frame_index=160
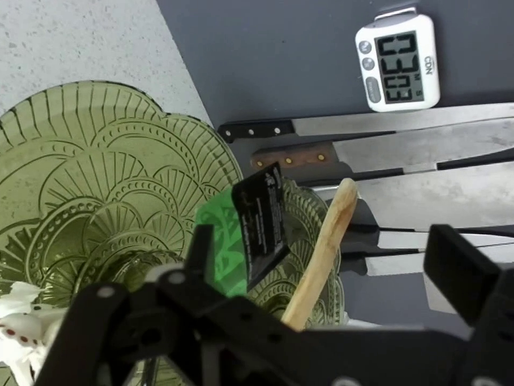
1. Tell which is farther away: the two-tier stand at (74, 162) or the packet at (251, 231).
two-tier stand
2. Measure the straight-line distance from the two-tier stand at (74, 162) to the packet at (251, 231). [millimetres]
134
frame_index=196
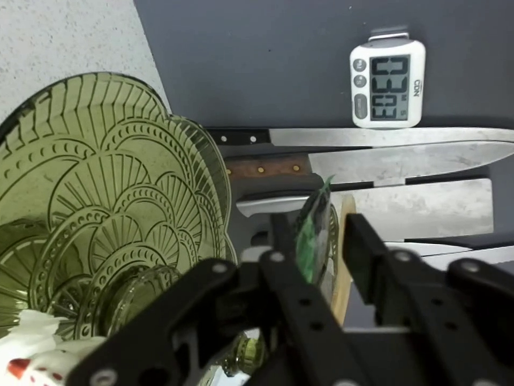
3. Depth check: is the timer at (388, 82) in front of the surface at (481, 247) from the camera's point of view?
yes
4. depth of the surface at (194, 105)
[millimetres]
466
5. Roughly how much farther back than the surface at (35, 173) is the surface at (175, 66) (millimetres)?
254
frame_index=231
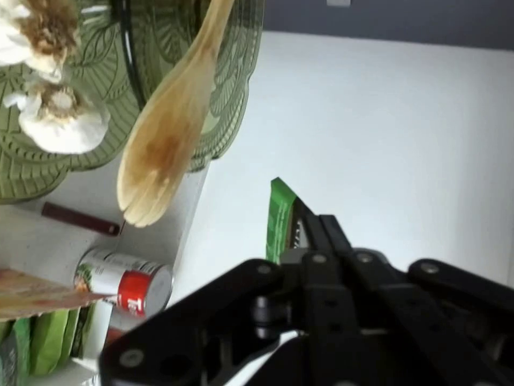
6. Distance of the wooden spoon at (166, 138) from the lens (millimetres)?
194
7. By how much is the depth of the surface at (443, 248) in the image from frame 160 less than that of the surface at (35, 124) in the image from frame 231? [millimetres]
98
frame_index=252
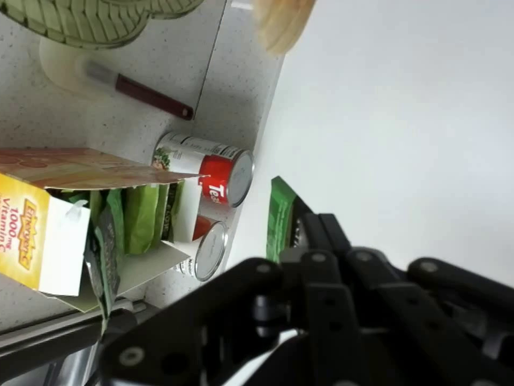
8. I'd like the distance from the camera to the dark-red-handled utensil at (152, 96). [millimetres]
449
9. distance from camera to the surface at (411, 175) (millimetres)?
488
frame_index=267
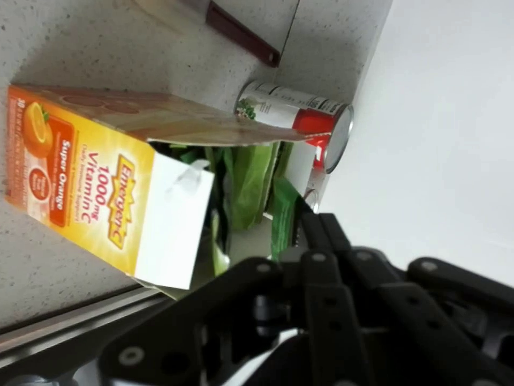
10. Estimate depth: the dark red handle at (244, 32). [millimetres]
372
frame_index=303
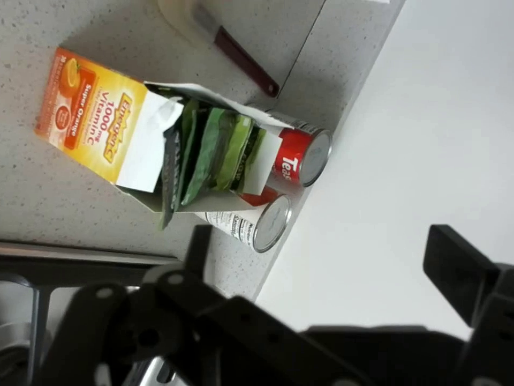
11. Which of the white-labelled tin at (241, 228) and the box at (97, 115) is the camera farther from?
white-labelled tin
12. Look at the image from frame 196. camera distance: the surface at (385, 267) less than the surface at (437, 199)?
yes
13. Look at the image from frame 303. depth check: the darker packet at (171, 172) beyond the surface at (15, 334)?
no
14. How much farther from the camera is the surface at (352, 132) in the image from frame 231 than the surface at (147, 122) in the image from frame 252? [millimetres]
139
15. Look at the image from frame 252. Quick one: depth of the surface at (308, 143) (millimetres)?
534
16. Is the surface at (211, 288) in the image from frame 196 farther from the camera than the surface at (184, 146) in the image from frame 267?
no
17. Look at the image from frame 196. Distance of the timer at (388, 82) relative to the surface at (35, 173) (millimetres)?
297
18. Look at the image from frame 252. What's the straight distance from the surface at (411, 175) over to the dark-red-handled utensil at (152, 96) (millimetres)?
324
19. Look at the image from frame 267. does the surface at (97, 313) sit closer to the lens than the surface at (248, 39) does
yes
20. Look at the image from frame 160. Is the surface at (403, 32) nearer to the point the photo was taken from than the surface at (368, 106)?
yes
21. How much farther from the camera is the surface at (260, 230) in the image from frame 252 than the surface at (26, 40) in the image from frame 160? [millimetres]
225
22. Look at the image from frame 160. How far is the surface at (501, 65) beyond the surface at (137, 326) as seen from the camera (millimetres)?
214
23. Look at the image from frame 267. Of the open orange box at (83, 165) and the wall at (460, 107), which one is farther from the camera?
wall
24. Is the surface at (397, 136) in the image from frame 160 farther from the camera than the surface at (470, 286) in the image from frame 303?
yes
